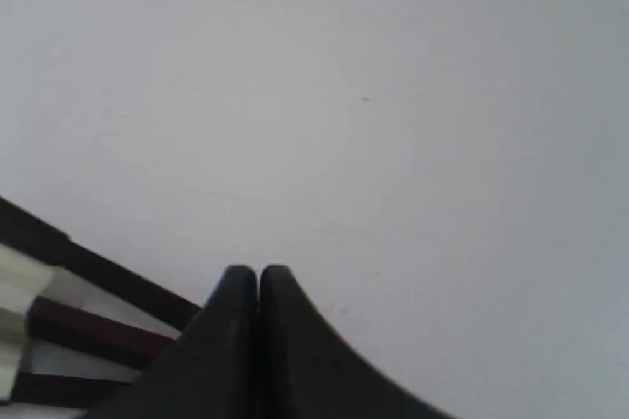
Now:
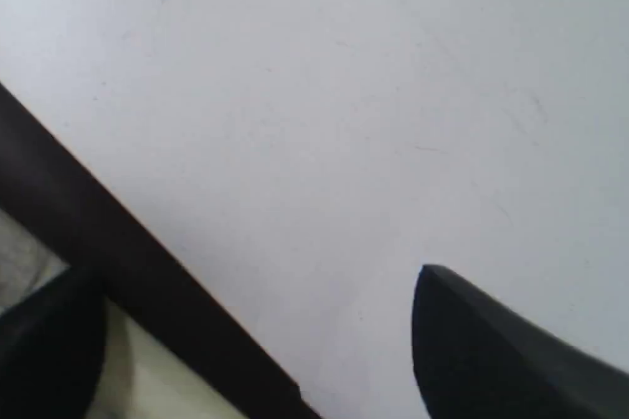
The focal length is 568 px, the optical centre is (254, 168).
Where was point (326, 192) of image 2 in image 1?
[80, 155]
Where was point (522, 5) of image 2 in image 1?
[178, 45]
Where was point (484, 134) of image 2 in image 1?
[169, 110]
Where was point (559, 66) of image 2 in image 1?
[206, 70]
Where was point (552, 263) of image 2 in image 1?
[222, 168]
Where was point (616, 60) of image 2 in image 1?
[238, 62]
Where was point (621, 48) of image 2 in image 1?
[240, 56]
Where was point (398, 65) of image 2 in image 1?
[112, 85]
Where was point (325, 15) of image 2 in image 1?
[64, 68]
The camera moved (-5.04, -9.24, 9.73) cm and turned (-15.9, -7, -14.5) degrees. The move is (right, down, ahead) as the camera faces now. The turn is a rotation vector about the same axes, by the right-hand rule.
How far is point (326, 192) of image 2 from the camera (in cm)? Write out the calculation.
Match in image 1: (80, 155)
Lens distortion: small
With the camera's turn undone = (80, 155) rotated by (15.9, 7, 14.5) degrees = (175, -40)
Disparity in y = -40 - 192 = -232 px
Pixels from centre = -40 - 168 = -208 px
Depth = (focal length · move down - pixels from centre · move ahead) / disparity = (568 · (-9.24) - (-208) · 9.73) / (-232) = (-5248.32 - (-2023.84)) / (-232) = -3224.48 / (-232) = 13.9 cm
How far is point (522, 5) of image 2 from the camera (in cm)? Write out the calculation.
Match in image 1: (178, 45)
Lens distortion: small
With the camera's turn undone = (178, 45) rotated by (15.9, 7, 14.5) degrees = (301, -141)
Disparity in x = 301 - 522 = -221 px
Pixels from centre = 301 - 254 = 47 px
Depth = (focal length · move right - pixels from centre · move ahead) / disparity = (568 · (-5.04) - 47 · 9.73) / (-221) = (-2862.72 - 457.31) / (-221) = -3320.03 / (-221) = 15.0 cm
